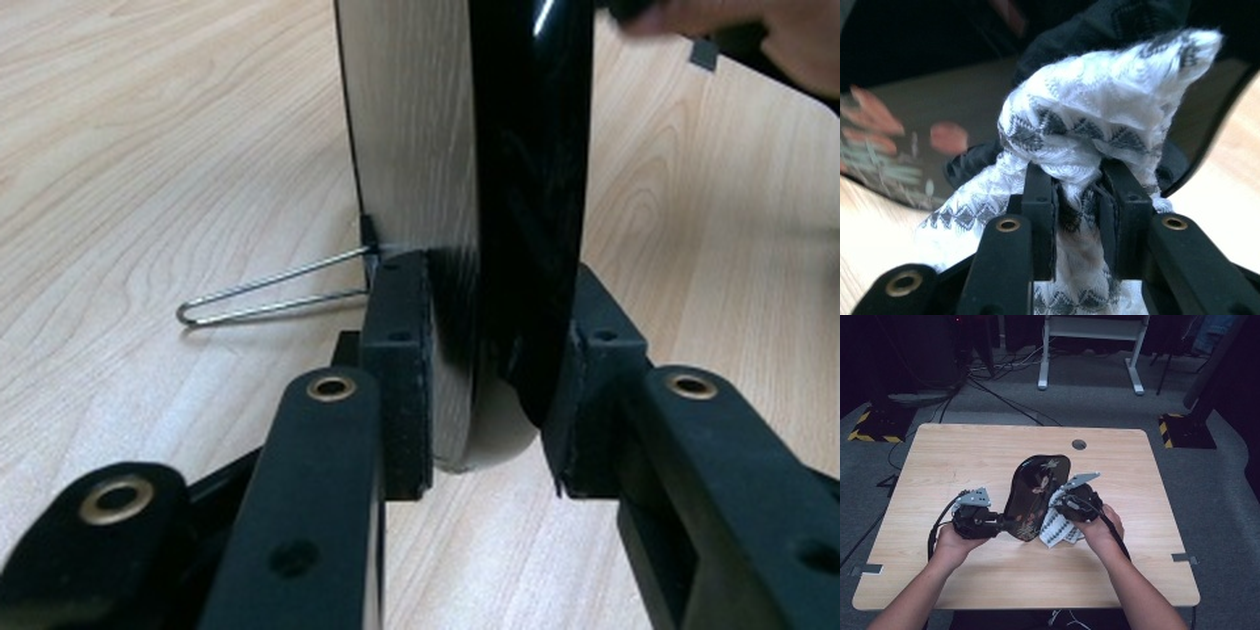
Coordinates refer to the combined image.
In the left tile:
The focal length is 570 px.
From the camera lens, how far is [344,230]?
25.3 cm

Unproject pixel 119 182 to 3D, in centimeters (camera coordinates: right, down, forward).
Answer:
(-12.6, -5.6, 24.3)

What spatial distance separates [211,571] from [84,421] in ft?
0.480

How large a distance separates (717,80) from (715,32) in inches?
11.17

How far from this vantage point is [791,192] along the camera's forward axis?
35.0cm

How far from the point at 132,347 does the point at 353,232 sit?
0.100 m

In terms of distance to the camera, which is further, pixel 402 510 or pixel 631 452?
pixel 402 510

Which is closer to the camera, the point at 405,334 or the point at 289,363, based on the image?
the point at 405,334

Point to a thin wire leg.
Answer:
(272, 289)

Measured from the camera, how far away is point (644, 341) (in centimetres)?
8.0

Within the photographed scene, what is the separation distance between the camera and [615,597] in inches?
7.27

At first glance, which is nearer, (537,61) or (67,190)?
(537,61)

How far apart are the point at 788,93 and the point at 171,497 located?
524mm

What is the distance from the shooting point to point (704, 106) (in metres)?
0.391

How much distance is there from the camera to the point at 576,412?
0.270 feet

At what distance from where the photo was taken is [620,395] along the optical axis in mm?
81

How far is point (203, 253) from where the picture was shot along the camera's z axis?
231mm

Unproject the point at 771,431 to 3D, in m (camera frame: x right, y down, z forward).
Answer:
(0.042, 0.014, 0.066)
